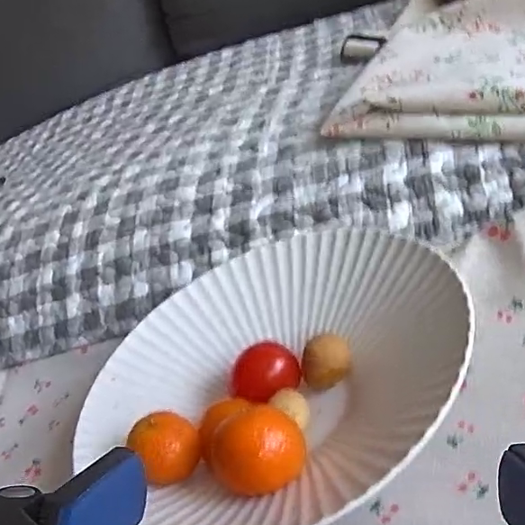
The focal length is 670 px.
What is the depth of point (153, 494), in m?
0.306
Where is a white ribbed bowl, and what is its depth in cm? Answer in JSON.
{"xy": [395, 303], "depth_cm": 34.8}
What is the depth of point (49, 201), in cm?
57.8
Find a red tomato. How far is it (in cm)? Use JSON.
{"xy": [267, 371], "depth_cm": 33.6}
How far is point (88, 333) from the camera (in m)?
0.473
